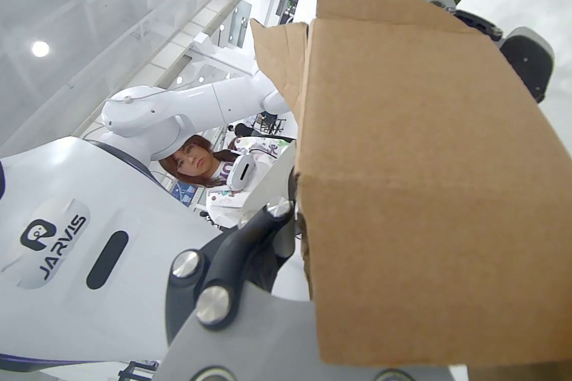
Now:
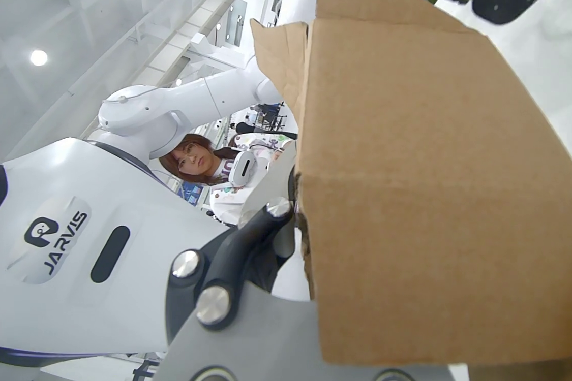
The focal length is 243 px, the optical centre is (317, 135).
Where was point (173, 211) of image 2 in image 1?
[173, 216]
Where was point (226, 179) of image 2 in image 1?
[224, 182]
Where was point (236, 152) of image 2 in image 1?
[236, 155]
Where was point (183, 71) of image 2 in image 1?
[185, 70]
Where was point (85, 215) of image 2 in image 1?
[83, 218]
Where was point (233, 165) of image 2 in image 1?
[231, 168]
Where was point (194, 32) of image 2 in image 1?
[197, 31]
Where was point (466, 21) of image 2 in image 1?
hidden
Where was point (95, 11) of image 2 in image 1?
[100, 6]
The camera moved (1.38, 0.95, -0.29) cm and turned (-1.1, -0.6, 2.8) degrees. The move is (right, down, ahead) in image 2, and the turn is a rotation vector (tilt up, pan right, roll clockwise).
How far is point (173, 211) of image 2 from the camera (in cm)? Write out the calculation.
Same point in image 1: (173, 216)
Lens distortion: small
Without the rotation = (173, 216) rotated by (1.1, 0.6, -2.8) degrees = (181, 217)
Parallax in x = 181 − 173 = 8 px, too small to triangulate
Depth by eye ≈ 37.8 cm
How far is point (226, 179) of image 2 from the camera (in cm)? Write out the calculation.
Same point in image 1: (224, 182)
Lens distortion: small
Without the rotation = (224, 182) rotated by (1.1, 0.6, -2.8) degrees = (230, 181)
Parallax in x = 230 − 226 = 4 px, too small to triangulate
Depth by eye ≈ 103.7 cm
